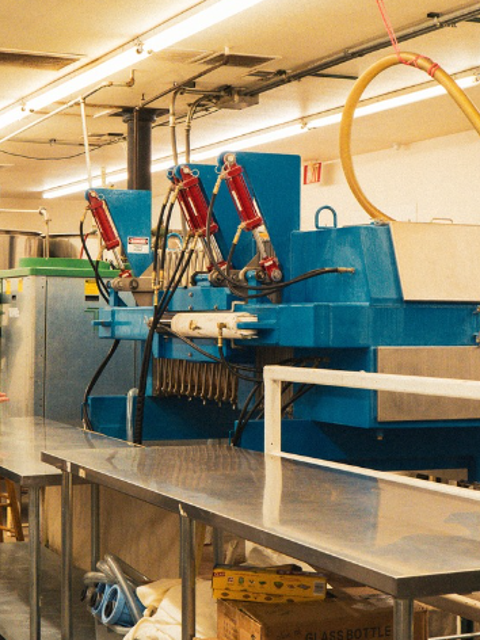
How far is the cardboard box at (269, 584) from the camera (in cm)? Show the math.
Edge pixels: (211, 584), (327, 583)
Actual size ≈ 32.0 cm
Size in pixels = √((327 − 211)² + (584 − 583)²) = 116 px
Focal length ≈ 990 px
Distance = focal length × actual size / size in pixels = 990 × 32.0 / 116 = 273.1 cm
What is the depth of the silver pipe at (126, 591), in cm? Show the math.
Edge pixels: (108, 554), (140, 619)
Actual size ≈ 25.8 cm
Size in pixels = √((140 − 108)² + (619 − 554)²) = 72 px
Distance = focal length × actual size / size in pixels = 990 × 25.8 / 72 = 354.8 cm
